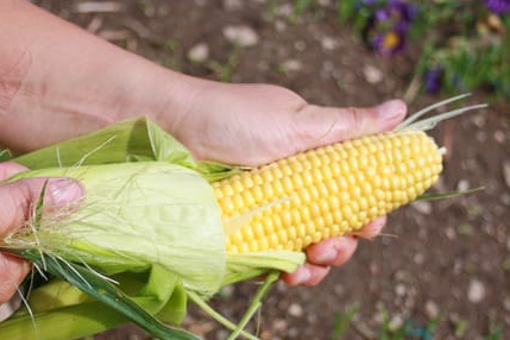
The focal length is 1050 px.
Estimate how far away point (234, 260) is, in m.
0.552
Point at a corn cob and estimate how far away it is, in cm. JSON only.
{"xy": [325, 190], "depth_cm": 57.5}
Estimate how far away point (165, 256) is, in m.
0.516
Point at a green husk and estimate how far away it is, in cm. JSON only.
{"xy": [125, 246], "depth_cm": 51.2}
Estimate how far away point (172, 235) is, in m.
0.516
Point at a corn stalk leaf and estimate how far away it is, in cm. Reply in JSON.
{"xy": [156, 326], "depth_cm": 47.7}
